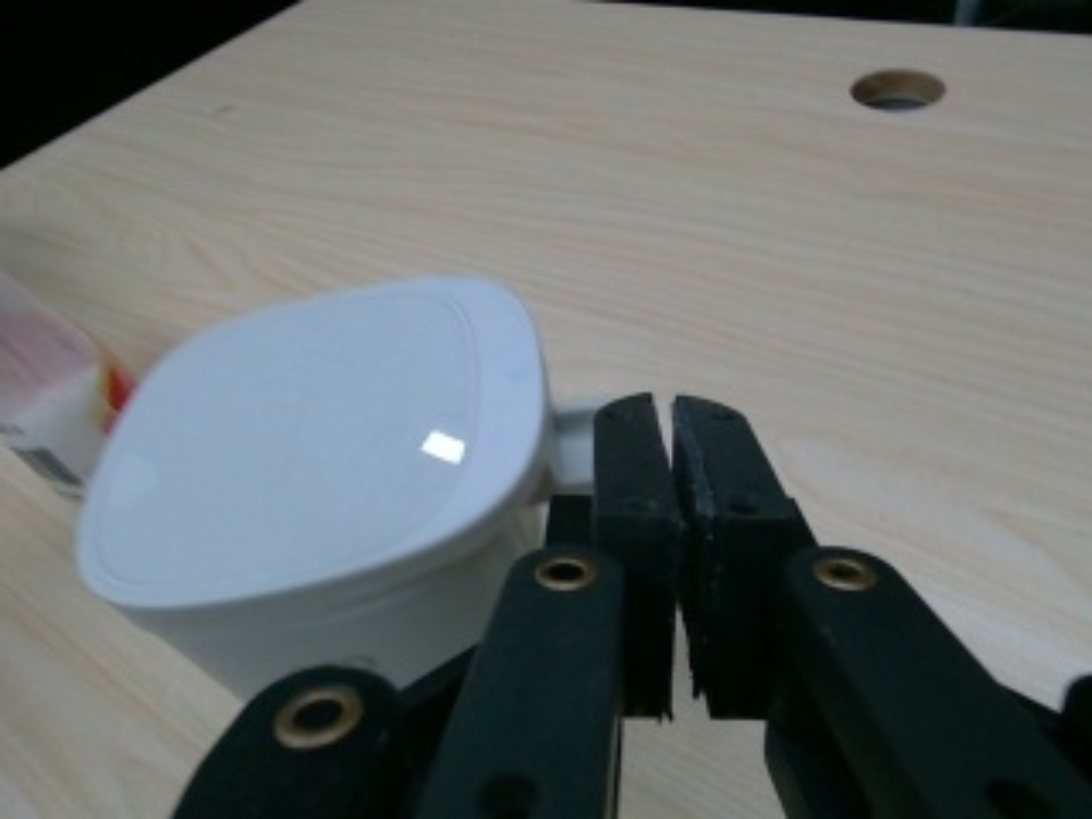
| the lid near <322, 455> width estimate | 88 mm. |
